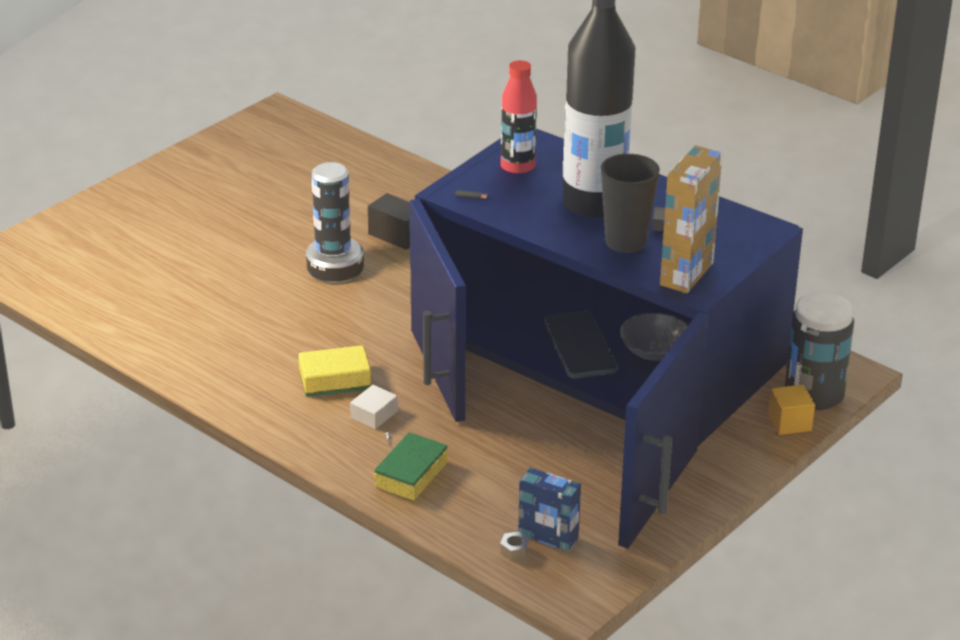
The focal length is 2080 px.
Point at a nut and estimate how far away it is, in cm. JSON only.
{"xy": [512, 542], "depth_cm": 258.4}
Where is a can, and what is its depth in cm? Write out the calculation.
Location: (335, 265)
Endpoints: (306, 263), (363, 260)
Apparent size = √((363 - 306)² + (263 - 260)²) = 57 px
Physical size ≈ 8.3 cm
Distance from the camera = focal length × physical size / apparent size = 2080 × 8.3 / 57 = 302.9 cm
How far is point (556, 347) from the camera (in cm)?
289.3
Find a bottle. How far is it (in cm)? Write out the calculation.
Location: (596, 105)
Endpoints: (566, 106), (631, 110)
Apparent size = √((631 - 566)² + (110 - 106)²) = 65 px
Physical size ≈ 8.5 cm
Distance from the camera = focal length × physical size / apparent size = 2080 × 8.5 / 65 = 272.0 cm
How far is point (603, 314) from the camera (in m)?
2.97
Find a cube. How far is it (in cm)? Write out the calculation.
Location: (791, 409)
Endpoints: (768, 412), (814, 406)
Apparent size = √((814 - 768)² + (412 - 406)²) = 46 px
Physical size ≈ 6.4 cm
Distance from the camera = focal length × physical size / apparent size = 2080 × 6.4 / 46 = 289.4 cm
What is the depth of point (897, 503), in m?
3.88
